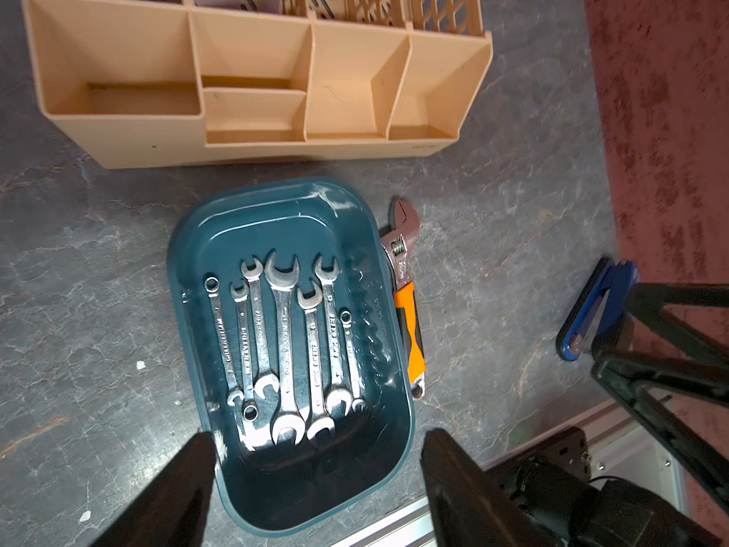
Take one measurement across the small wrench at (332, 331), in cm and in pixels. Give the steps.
Real size ≈ 12.6 cm
Edge pixels: (327, 271), (339, 404)
Size in pixels = sqrt((339 - 327)^2 + (404 - 271)^2) = 134 px
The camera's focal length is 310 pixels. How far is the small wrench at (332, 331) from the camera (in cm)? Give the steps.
Depth = focal length * real size / size in pixels = 310 * 12.6 / 134 = 29.1 cm
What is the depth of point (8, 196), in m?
0.235
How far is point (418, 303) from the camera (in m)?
0.352
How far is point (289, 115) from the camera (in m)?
0.269
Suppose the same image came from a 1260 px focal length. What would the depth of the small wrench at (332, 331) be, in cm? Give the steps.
Depth = focal length * real size / size in pixels = 1260 * 12.6 / 134 = 118.5 cm
